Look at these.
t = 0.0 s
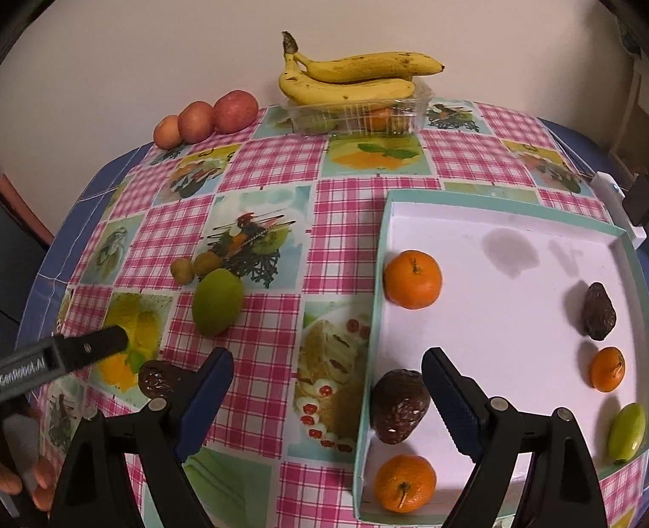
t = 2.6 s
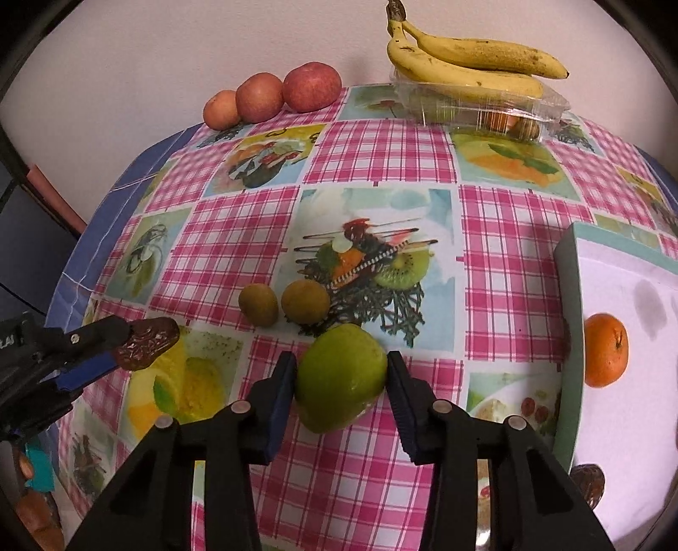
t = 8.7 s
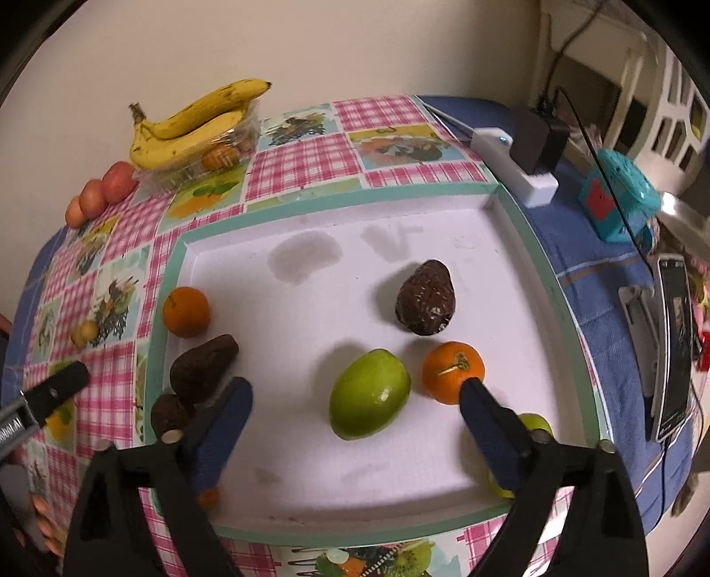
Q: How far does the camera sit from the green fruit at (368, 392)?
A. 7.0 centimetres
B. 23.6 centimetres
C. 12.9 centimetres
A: C
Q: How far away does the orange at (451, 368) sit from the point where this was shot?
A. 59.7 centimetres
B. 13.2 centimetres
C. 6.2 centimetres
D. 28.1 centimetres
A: B
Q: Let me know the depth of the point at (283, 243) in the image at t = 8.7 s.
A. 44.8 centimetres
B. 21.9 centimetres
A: B
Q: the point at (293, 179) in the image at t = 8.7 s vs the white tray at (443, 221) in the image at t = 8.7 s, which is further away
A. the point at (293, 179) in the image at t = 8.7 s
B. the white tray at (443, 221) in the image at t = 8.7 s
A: A
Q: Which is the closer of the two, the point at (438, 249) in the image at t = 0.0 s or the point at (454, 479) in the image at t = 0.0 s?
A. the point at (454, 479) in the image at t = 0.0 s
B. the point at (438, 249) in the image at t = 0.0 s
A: A
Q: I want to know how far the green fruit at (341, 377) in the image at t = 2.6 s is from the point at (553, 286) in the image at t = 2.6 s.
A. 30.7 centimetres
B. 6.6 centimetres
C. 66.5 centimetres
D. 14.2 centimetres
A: D
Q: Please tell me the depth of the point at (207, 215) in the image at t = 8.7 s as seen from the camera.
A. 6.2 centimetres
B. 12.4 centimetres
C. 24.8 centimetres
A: C
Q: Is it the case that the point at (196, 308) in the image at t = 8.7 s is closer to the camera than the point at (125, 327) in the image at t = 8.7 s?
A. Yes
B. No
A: A
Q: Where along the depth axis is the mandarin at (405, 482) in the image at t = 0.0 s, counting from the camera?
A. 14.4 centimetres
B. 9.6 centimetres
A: B
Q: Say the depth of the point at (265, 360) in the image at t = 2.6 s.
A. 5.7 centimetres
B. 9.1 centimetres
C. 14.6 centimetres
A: C
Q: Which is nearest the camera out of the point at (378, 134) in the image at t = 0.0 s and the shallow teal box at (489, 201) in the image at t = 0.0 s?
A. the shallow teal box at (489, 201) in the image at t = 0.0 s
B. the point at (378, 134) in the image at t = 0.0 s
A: A
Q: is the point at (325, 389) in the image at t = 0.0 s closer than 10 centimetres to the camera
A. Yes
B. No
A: B
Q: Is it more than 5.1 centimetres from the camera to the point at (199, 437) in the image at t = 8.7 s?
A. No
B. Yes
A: B
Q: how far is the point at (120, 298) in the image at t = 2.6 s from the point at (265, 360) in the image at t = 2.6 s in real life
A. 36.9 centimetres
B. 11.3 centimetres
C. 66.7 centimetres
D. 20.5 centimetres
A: D
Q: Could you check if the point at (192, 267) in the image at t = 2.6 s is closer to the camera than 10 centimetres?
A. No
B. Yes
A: A
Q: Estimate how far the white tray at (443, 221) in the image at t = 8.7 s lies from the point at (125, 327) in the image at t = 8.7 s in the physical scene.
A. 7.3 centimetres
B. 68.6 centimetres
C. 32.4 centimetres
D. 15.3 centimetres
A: C
